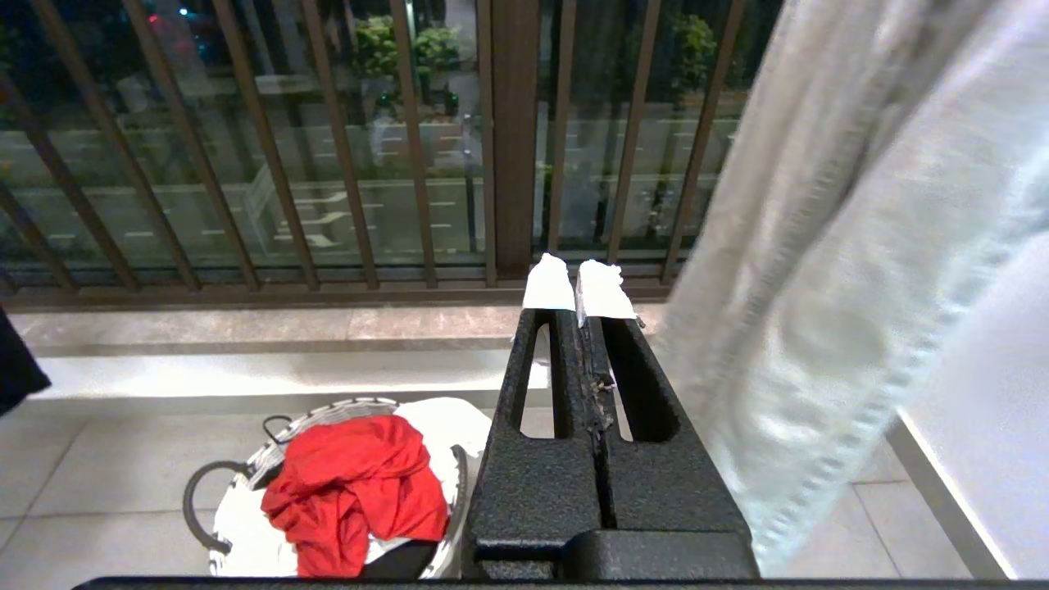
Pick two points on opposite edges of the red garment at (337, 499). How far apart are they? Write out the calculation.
True size ≈ 22.1 cm
Edge pixels: (275, 526), (428, 461)
Size in pixels = √((428 - 275)² + (526 - 461)²) = 166 px
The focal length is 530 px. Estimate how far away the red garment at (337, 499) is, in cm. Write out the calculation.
Depth = focal length × true size / size in pixels = 530 × 22.1 / 166 = 70.6 cm
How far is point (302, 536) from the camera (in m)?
0.688
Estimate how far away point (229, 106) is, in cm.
87.2
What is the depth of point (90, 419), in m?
1.251
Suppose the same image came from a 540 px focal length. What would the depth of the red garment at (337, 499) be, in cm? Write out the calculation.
Depth = focal length × true size / size in pixels = 540 × 22.1 / 166 = 71.9 cm
